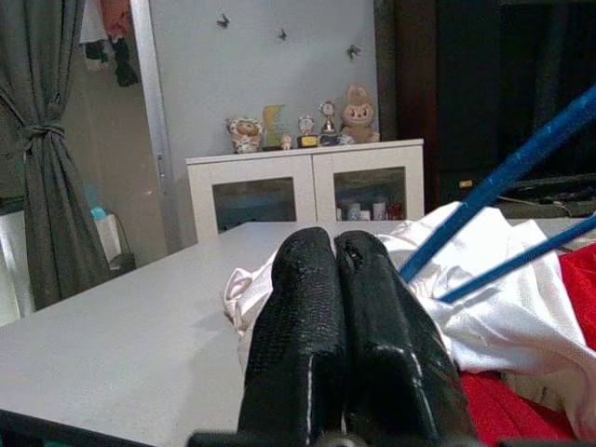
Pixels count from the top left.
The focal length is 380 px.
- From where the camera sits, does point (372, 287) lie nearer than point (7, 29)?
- Yes
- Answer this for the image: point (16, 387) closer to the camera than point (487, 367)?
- No
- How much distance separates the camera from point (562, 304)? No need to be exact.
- 249 mm
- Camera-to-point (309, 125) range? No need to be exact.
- 1418 mm
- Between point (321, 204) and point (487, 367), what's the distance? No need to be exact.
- 1003 mm
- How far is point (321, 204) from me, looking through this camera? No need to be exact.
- 1170 mm
